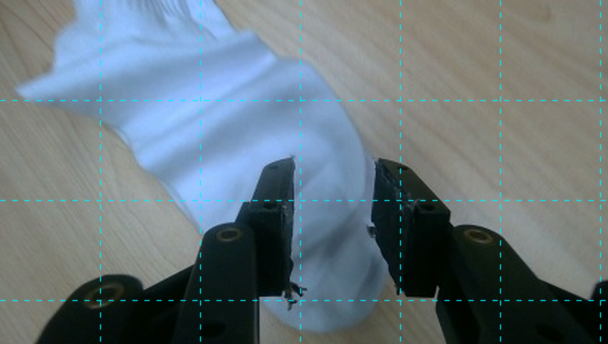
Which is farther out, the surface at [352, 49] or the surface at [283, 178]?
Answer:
the surface at [352, 49]
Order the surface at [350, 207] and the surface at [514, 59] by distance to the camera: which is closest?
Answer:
the surface at [350, 207]
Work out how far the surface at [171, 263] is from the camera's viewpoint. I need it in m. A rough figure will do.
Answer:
0.14 metres
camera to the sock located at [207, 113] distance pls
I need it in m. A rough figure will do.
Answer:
0.15 metres
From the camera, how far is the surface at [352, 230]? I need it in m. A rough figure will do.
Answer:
0.14 metres
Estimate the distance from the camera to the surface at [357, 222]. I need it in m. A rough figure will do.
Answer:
0.14 metres
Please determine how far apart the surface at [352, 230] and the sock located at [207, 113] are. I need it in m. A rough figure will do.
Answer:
0.09 metres
